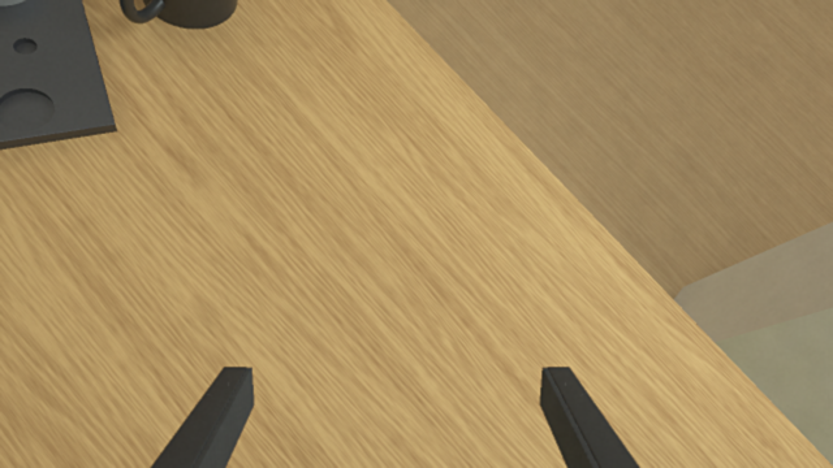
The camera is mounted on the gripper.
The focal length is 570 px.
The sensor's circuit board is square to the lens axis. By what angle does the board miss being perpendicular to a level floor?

61 deg

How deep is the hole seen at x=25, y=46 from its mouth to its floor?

0.5 cm

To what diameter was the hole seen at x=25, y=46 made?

1.5 cm

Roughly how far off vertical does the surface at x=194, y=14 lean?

0 deg

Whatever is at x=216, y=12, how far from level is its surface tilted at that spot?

90 deg

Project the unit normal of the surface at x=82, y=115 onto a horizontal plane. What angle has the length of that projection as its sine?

0 deg

